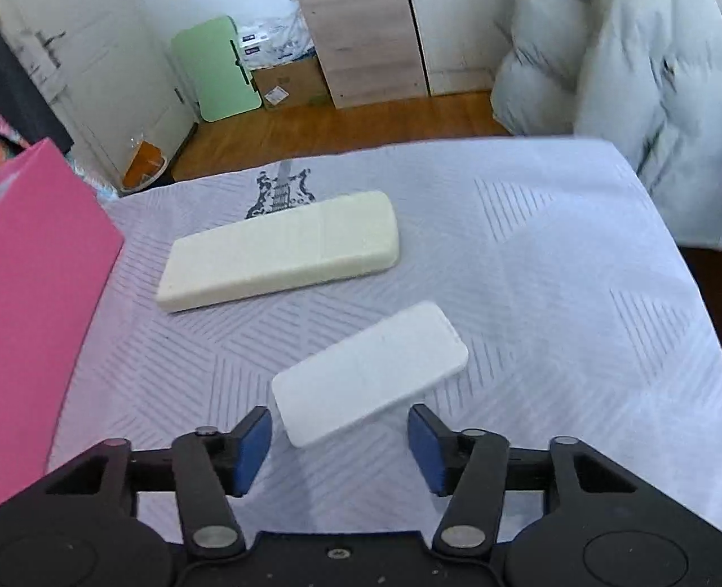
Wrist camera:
range to the grey coat located at (x=624, y=44):
40.9 centimetres.
measured distance the table cloth located at (x=541, y=268) to pixel (x=454, y=20):
175.3 centimetres.
the pink box located at (x=6, y=298) distance from lens:
17.8 centimetres.
the table cloth located at (x=541, y=268) behind pixel (x=238, y=474) (depth):
9.7 centimetres.
lens-to-pixel (x=348, y=487) distance:
14.8 centimetres.
pixel (x=553, y=176) depth from viewpoint:
22.9 centimetres.
